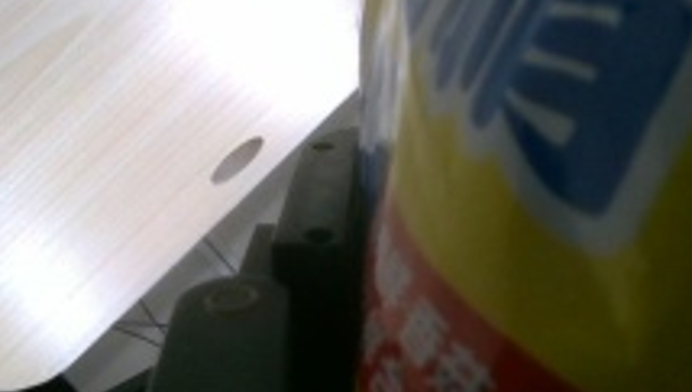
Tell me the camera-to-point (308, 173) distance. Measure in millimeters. approx. 111 millimeters
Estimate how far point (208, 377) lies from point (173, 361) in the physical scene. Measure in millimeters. approx. 5 millimeters
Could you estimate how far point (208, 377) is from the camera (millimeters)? approx. 72 millimeters
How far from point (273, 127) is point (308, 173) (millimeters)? approx. 323 millimeters
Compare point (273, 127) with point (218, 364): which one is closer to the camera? point (218, 364)
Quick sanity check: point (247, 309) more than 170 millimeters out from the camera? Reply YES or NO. NO
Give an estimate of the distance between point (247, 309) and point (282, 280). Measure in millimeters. approx. 12 millimeters
